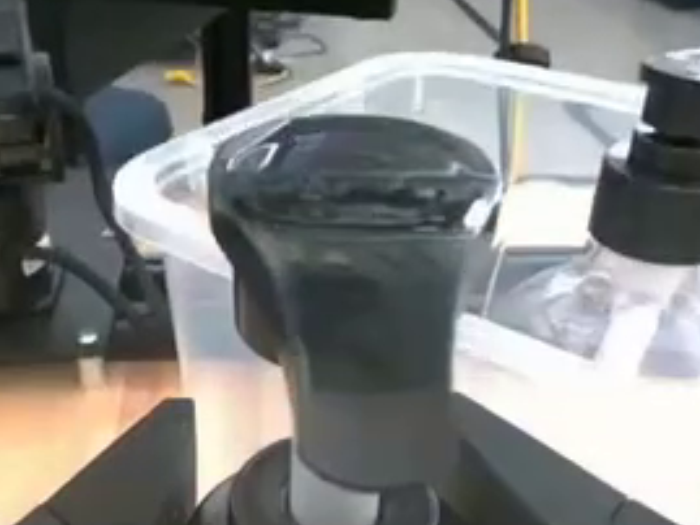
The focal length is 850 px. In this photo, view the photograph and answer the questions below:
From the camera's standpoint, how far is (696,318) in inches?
8.26

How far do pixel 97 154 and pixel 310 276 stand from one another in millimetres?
346

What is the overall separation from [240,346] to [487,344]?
0.088 metres

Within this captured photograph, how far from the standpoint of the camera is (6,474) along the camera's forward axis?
0.334 m

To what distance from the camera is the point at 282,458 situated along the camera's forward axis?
0.085m

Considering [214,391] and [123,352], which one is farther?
[123,352]

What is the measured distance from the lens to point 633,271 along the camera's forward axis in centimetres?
20.8

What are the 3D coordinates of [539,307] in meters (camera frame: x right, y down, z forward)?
(0.047, 0.012, 0.223)

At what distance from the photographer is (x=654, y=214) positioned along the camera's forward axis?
0.660 ft

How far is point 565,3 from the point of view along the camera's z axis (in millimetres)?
4613

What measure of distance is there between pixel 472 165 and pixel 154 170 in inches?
7.06

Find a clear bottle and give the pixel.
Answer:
(344, 310)

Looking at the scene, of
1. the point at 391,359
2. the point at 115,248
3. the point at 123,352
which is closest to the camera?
the point at 391,359

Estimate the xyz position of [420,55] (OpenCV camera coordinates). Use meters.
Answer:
(0.027, -0.086, 0.360)

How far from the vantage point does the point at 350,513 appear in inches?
3.04

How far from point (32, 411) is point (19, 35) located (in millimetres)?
167

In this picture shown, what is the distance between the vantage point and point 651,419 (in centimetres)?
16.6

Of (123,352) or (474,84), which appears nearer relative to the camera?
(474,84)
